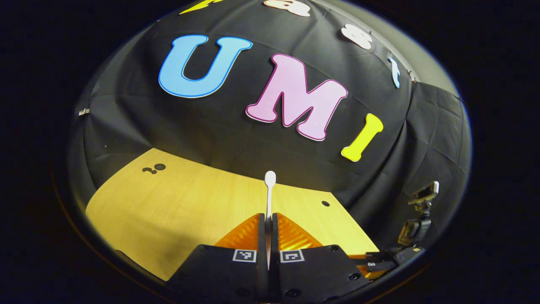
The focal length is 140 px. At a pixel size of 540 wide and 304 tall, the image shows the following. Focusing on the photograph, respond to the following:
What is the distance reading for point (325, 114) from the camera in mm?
500

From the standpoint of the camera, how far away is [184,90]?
1.211 feet

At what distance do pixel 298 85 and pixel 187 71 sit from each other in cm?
42.3

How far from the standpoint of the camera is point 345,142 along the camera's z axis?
1.906ft

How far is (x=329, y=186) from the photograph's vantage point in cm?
72.7

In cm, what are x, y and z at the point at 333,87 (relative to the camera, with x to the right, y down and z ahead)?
(26.1, -31.9, 44.4)

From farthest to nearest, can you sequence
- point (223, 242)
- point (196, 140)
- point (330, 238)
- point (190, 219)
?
point (196, 140) > point (330, 238) > point (190, 219) > point (223, 242)

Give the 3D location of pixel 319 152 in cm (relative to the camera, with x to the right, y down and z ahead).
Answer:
(23.0, -2.1, 59.5)

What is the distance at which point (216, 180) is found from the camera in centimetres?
53.8

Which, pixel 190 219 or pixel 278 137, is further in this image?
pixel 278 137

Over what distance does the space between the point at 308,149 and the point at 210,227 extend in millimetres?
512

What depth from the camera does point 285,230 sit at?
102 mm

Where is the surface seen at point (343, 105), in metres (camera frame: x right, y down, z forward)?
(0.324, -0.250, 0.489)

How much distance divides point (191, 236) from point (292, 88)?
62.8 centimetres

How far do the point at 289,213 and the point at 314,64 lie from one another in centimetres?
68.7

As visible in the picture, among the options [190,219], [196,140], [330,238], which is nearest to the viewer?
[190,219]

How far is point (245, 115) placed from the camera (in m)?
0.477

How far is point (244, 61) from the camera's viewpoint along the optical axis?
363 millimetres

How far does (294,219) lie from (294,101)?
516mm

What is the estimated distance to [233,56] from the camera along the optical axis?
0.341 meters

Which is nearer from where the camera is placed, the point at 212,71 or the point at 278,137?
the point at 212,71

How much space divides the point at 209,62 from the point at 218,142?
37.1 cm

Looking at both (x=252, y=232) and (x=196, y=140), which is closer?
(x=252, y=232)
